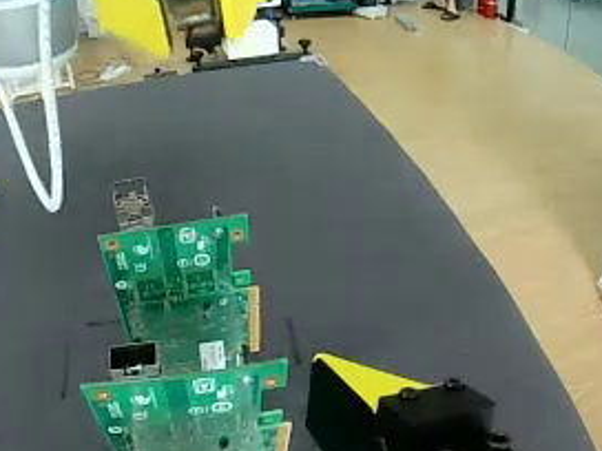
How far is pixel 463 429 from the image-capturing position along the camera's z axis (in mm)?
73

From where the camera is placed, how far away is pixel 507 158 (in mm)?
1910

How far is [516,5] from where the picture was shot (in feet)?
12.246

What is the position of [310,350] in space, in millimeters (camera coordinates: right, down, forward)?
(10, 85, 316)

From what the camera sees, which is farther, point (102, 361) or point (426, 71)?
point (426, 71)

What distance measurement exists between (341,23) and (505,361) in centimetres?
354.2

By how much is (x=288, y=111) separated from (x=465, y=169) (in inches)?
56.36

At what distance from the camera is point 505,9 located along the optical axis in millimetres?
3797

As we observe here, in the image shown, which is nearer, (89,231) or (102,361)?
(102,361)

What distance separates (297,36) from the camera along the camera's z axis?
3.164 meters

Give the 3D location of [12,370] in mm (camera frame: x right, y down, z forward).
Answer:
(-201, 111, 280)

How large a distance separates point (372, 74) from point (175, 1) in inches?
104.84

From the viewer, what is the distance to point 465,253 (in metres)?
0.392

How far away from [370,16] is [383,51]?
34.27 inches

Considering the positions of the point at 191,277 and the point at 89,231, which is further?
the point at 89,231

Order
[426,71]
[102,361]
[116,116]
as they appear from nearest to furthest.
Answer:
[102,361]
[116,116]
[426,71]

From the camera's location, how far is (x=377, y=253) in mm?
392

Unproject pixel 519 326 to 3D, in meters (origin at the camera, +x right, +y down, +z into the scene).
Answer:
(0.173, 0.076, 0.328)

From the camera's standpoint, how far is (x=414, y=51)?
2923 mm

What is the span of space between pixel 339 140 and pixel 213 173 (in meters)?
0.154

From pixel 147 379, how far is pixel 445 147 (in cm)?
200.8

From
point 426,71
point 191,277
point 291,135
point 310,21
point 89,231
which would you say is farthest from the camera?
point 310,21

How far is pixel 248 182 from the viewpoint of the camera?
0.475 meters
